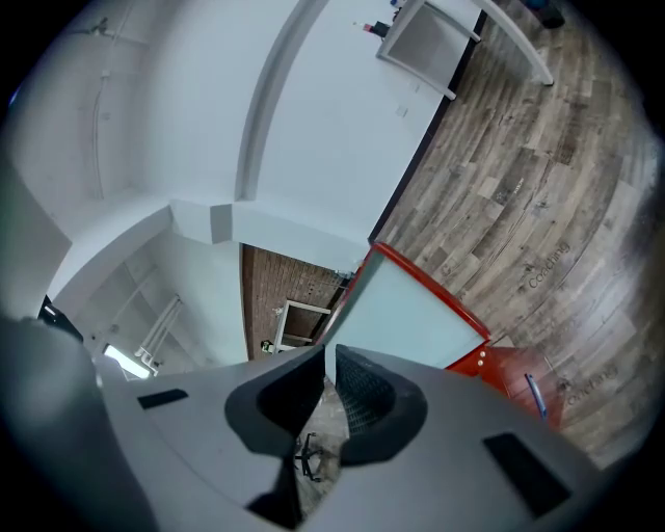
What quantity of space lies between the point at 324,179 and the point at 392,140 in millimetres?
679

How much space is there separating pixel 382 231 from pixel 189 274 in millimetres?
2710

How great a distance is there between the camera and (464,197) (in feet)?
2.235

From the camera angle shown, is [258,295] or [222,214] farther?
[258,295]

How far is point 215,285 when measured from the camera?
200.0 cm

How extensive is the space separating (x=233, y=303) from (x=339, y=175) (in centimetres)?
236.1

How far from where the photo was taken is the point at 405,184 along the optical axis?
1.283 meters

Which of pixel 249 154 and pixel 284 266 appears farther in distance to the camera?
pixel 284 266

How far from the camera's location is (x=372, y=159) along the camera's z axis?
117.2 centimetres

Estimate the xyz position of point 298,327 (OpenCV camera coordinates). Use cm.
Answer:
(-61.4, 107.1, 280.6)

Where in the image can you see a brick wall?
[286,296]

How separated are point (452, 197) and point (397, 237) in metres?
0.556

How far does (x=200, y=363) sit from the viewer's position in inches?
150.02

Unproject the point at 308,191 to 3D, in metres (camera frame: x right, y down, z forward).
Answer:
(-0.219, -0.730, 1.361)

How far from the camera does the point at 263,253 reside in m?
1.802

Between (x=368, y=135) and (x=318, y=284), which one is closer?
(x=368, y=135)

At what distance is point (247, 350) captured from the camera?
3551 millimetres

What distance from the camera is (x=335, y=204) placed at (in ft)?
4.721
